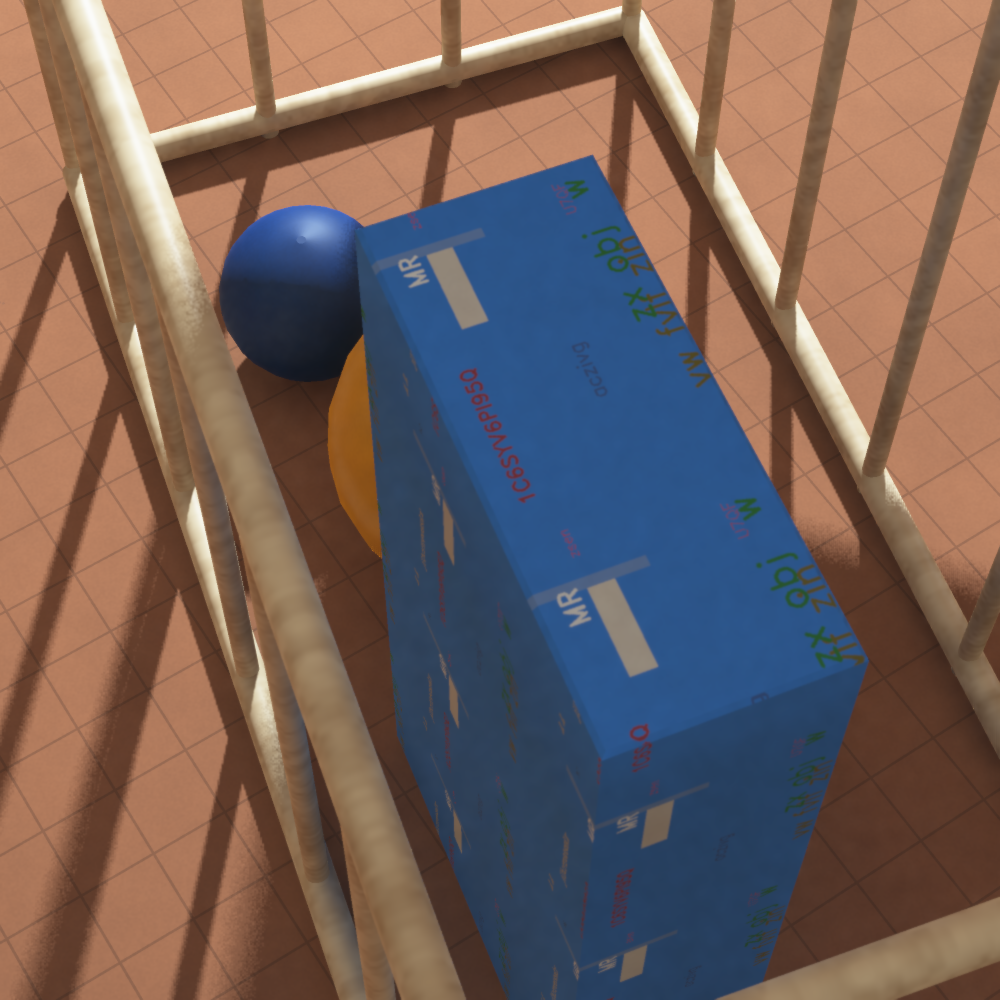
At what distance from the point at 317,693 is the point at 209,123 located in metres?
0.28

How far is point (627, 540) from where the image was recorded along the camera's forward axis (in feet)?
0.95

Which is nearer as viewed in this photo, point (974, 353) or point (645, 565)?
point (645, 565)

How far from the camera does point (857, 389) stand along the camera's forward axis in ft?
1.68

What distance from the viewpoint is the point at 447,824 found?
43.7 cm

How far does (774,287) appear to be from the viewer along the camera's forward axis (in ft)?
1.70

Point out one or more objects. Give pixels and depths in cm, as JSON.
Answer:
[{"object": "box", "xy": [590, 601], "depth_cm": 28.6}]

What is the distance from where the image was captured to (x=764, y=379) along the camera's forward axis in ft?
1.69

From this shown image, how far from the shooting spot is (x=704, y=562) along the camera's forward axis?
289 mm

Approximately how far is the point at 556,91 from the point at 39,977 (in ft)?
0.83

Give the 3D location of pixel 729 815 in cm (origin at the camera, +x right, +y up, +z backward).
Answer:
(3.2, -4.4, -31.1)

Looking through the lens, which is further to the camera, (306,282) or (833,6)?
(306,282)

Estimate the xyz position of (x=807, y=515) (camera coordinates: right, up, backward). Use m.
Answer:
(0.069, -0.003, -0.496)

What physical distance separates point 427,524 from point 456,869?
0.13m

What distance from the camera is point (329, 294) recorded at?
48.3 cm

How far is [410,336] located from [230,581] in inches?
5.26

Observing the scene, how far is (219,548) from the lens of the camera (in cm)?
41.7

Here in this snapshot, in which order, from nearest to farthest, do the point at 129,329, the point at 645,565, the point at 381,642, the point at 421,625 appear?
the point at 645,565
the point at 421,625
the point at 381,642
the point at 129,329
